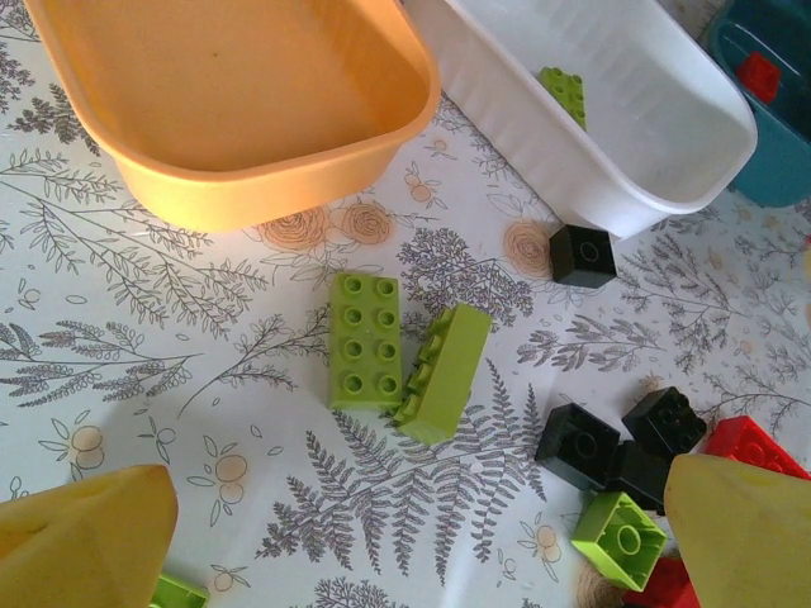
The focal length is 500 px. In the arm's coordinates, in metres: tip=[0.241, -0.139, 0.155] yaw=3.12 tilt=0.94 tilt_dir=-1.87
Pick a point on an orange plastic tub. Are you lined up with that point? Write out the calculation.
Orange plastic tub: at (254, 190)
Going straight down, the gripper lands at: (308, 513)
Gap right in the image ≈ -0.041 m
Gap up in the image ≈ 0.121 m
Image right, in the arm's axes = (cos(yaw), sin(yaw)) = (cos(3.12), sin(3.12)) = (-1.000, 0.022)
Image up, in the arm's axes = (-sin(yaw), cos(yaw)) = (-0.022, -1.000)
Move = gap right * image right + gap up * image up = -0.041 * (-1.000, 0.022) + 0.121 * (-0.022, -1.000) = (0.038, -0.122) m
Goal = tip + move = (0.241, -0.139) + (0.038, -0.122) = (0.279, -0.261) m
Distance to move = sqrt(0.038^2 + (-0.122)^2) = 0.128 m
Lined up (within 0.02 m)? 0.128 >= 0.02, so no
